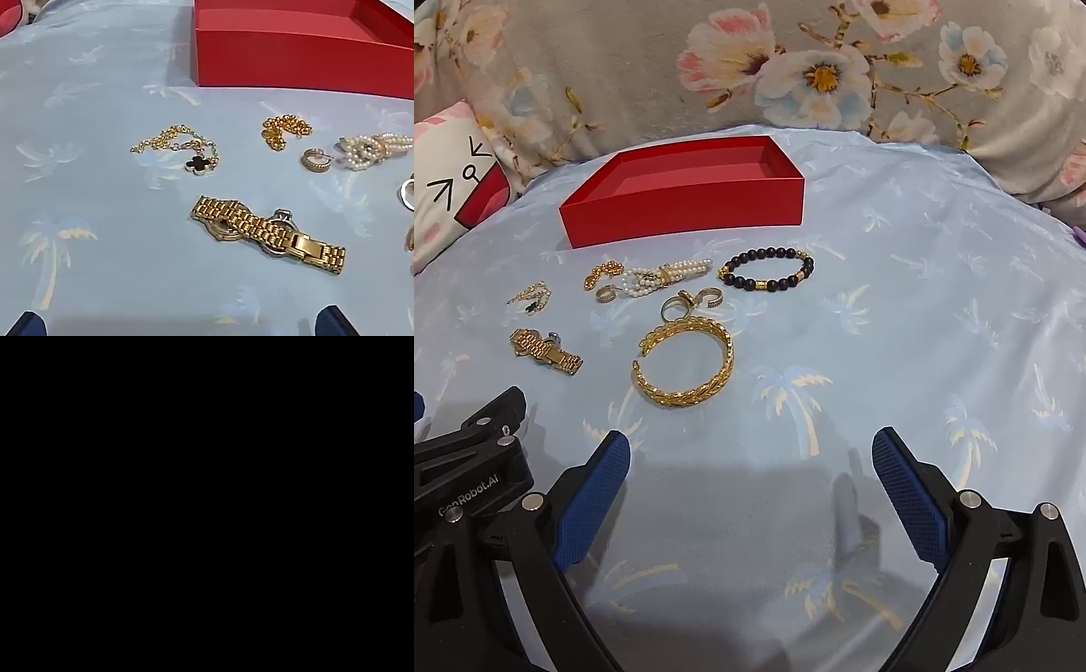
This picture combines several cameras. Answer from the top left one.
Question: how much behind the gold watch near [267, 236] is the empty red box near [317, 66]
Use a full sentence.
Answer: The empty red box near [317, 66] sits deeper in the scene than the gold watch near [267, 236], by 10.5 centimeters.

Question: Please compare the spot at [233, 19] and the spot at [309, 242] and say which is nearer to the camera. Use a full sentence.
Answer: Of the spot at [233, 19] and the spot at [309, 242], nearest the camera position is the spot at [309, 242].

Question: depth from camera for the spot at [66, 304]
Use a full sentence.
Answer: The spot at [66, 304] is at a depth of 12.9 centimeters.

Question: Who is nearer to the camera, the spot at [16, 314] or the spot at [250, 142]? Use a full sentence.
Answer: Of the spot at [16, 314] and the spot at [250, 142], the camera is closer to the spot at [16, 314].

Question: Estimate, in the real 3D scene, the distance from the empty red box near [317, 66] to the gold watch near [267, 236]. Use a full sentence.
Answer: The distance separating the empty red box near [317, 66] and the gold watch near [267, 236] is roughly 16.6 centimeters.

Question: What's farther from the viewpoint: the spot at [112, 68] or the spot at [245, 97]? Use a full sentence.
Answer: When the spot at [112, 68] and the spot at [245, 97] are compared by camera distance, the farther is the spot at [112, 68].

